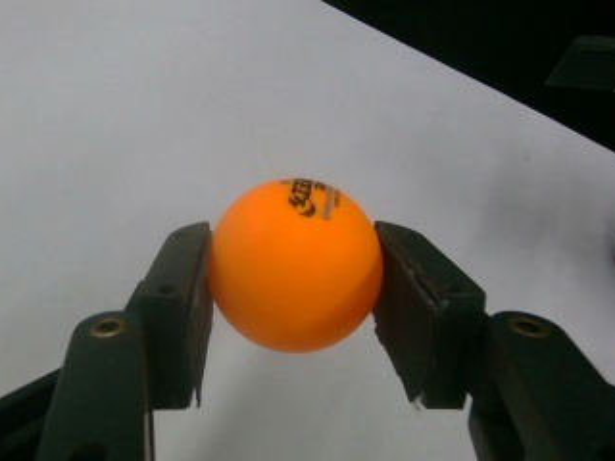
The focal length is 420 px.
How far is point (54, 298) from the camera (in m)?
0.17
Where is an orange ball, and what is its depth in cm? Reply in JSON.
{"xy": [296, 258], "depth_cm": 7.0}
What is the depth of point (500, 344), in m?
0.06
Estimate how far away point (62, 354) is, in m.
0.16
